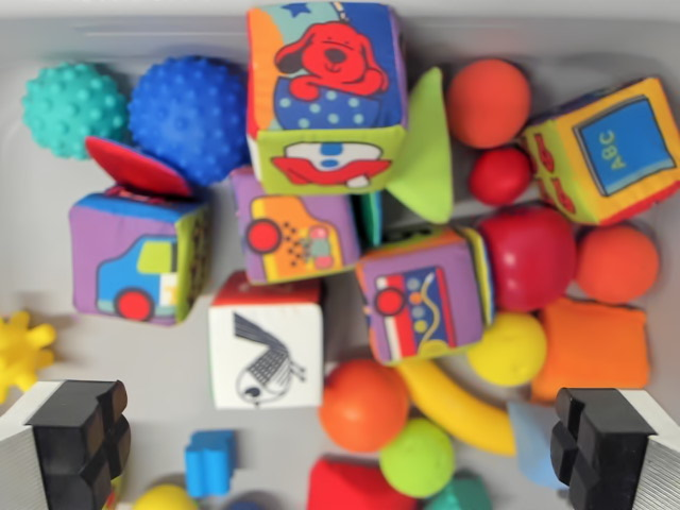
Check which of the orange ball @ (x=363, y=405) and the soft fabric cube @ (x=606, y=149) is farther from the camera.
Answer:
The orange ball.
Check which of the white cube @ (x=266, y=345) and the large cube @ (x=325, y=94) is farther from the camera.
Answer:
The white cube.
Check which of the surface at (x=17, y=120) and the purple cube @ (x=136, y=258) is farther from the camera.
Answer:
The surface at (x=17, y=120).
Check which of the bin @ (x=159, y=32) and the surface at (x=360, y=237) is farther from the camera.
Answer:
The surface at (x=360, y=237).
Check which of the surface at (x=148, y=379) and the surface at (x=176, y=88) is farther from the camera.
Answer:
The surface at (x=148, y=379).
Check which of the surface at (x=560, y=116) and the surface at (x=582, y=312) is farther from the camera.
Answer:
The surface at (x=582, y=312).
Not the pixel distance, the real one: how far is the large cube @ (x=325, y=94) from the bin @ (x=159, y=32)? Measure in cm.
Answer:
About 12.7 centimetres.
